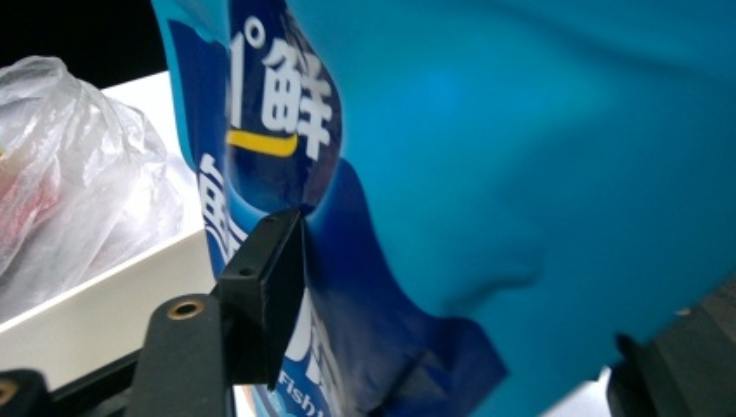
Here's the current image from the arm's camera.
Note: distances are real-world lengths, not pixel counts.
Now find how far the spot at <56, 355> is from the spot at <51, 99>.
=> approx. 16.9 centimetres
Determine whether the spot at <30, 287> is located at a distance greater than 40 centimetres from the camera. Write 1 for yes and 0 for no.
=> 0
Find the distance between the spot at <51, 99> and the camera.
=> approx. 25.5 centimetres
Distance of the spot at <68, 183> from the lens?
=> approx. 24.0 centimetres
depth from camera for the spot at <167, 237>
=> approx. 32.1 centimetres
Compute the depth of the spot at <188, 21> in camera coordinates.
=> approx. 12.3 centimetres
